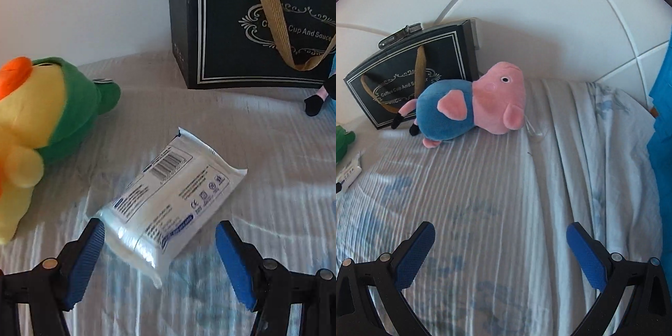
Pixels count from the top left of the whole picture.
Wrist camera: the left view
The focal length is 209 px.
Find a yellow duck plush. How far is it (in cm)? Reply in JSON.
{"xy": [23, 144], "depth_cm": 12.7}
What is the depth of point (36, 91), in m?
0.13
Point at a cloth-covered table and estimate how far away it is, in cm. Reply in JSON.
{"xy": [294, 194], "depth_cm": 15.3}
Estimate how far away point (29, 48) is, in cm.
25.4
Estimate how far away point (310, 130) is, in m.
0.19
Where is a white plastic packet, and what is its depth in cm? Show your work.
Pixel: (172, 196)
Opposite edges: (135, 178), (201, 228)
Size in the image = √((201 − 135)² + (228 − 178)²) = 83 px
Real size ≈ 5.9 cm
Depth = focal length × real size / size in the image = 209 × 5.9 / 83 = 14.9 cm
